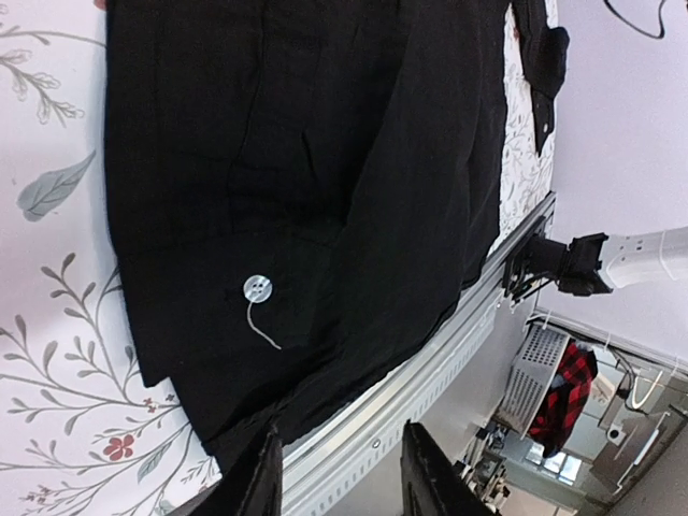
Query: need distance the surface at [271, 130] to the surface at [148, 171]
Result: Around 0.054 metres, point to point.
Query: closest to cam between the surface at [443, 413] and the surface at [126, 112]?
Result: I'd say the surface at [126, 112].
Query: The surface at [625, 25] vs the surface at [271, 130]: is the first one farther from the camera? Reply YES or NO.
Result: YES
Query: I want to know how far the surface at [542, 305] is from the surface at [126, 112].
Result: Straight line: 0.876 metres.
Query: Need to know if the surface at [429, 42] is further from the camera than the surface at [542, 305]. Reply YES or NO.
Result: NO
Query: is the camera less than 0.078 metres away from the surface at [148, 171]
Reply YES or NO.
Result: NO
